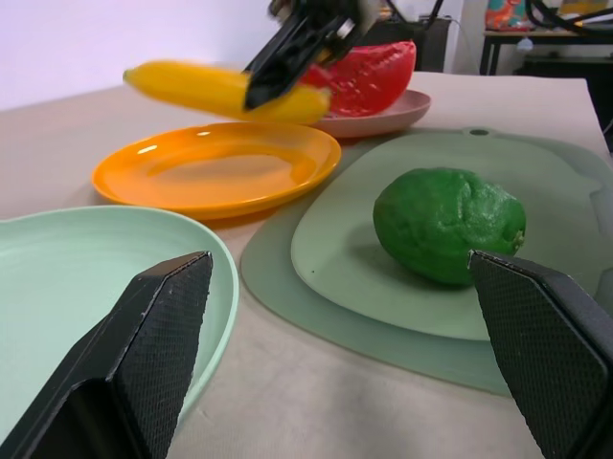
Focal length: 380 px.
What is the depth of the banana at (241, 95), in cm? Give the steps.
Actual size: about 14.1 cm
Opposite edges: (124, 74), (327, 112)
Size in the image = sqrt((327 - 124)^2 + (112 - 74)^2) = 207 px
Distance = focal length * actual size / size in the image = 380 * 14.1 / 207 = 25.9 cm
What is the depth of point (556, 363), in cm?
6.6
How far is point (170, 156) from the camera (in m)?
0.35
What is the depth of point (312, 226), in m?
0.23
